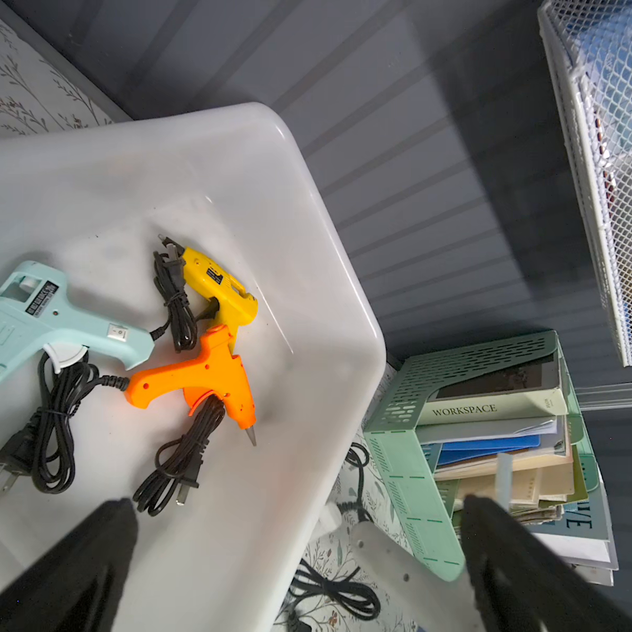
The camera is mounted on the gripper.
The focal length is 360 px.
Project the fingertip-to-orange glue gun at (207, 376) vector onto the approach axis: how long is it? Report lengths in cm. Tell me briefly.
21.3 cm or so.
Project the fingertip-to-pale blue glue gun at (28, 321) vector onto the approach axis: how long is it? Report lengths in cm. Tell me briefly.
16.1 cm or so.
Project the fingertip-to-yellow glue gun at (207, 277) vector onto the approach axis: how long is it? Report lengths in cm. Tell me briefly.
29.0 cm or so.
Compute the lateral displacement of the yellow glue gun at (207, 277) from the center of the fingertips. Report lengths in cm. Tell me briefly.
9.0 cm to the left.
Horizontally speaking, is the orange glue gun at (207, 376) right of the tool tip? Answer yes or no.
no
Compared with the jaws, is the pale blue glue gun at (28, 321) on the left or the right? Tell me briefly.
Going by the photo, left.
